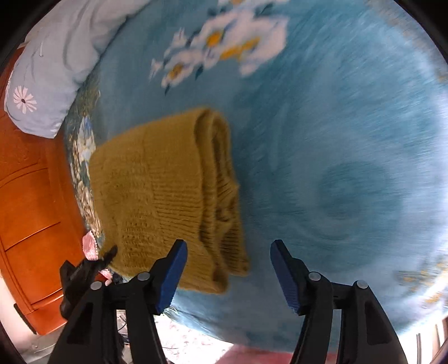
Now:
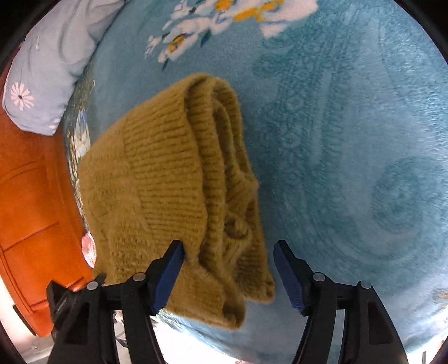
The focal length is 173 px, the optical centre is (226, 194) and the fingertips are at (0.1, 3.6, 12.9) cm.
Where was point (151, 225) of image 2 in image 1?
[159, 213]
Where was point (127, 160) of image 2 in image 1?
[145, 162]
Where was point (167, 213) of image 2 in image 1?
[172, 204]
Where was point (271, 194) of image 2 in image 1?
[244, 191]
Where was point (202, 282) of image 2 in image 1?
[197, 256]
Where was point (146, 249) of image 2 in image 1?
[153, 232]
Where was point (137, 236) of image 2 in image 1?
[147, 221]
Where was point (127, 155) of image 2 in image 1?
[146, 159]
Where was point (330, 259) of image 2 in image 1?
[290, 238]
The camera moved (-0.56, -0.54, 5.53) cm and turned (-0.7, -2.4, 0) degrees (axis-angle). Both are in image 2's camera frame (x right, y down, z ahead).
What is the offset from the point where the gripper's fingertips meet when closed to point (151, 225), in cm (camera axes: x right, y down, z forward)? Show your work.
Match in image 1: (159, 213)
Lens distortion: too large to triangulate
Depth ≈ 12.2 cm
Right of the camera ≈ -5.7 cm
Down from the camera ≈ 2.4 cm
From the fingertips = (right, down, depth) − fingertips = (-5.7, 2.4, 12.2) − (0.1, 3.6, 12.9) = (-5.8, -1.2, -0.7) cm
If I closed now, would that point be between the fingertips? no
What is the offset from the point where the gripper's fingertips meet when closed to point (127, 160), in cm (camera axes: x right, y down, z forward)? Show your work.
Match in image 1: (145, 162)
Lens distortion: too large to triangulate
Depth ≈ 11.8 cm
Right of the camera ≈ -7.8 cm
Down from the camera ≈ -2.7 cm
From the fingertips = (right, down, depth) − fingertips = (-7.8, -2.7, 11.8) − (0.1, 3.6, 12.9) = (-7.9, -6.3, -1.1) cm
If I closed now, would that point be between the fingertips? no
